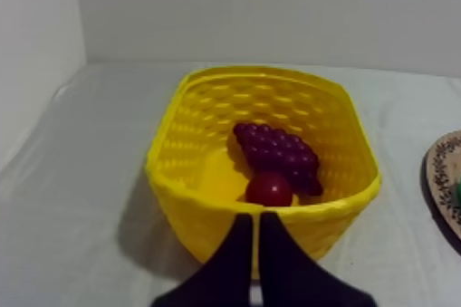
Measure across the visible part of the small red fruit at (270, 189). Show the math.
Real size ≈ 4.7 cm
Edge pixels: (245, 189), (292, 189)
Apparent size = 292 - 245 = 47 px
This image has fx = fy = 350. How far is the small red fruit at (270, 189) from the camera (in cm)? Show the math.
Depth = focal length × real size / apparent size = 350 × 4.7 / 47 = 35.0 cm
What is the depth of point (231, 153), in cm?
44.2
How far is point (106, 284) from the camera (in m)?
0.293
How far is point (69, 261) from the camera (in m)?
0.312
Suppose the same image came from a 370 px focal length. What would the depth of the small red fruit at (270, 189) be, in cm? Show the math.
Depth = focal length × real size / apparent size = 370 × 4.7 / 47 = 37.0 cm
